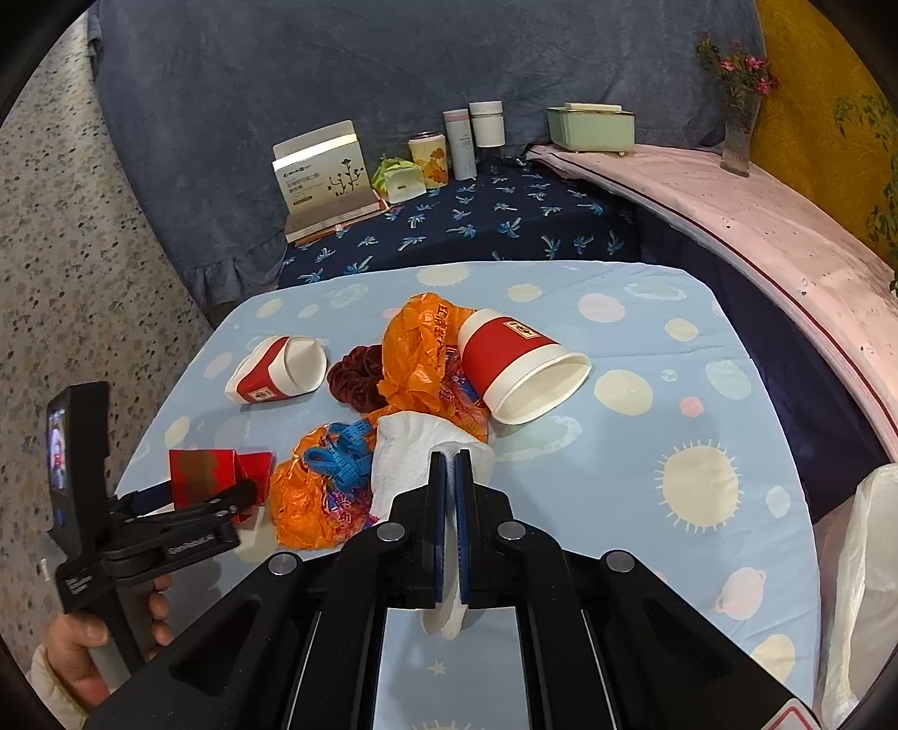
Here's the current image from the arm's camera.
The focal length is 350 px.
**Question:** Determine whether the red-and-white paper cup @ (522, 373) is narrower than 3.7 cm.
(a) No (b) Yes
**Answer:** (a) No

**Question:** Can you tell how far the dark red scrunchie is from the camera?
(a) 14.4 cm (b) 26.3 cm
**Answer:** (b) 26.3 cm

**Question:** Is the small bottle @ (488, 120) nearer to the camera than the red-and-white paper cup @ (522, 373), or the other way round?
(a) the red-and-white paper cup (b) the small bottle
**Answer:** (a) the red-and-white paper cup

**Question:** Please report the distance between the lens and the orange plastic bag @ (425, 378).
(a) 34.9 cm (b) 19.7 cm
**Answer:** (b) 19.7 cm

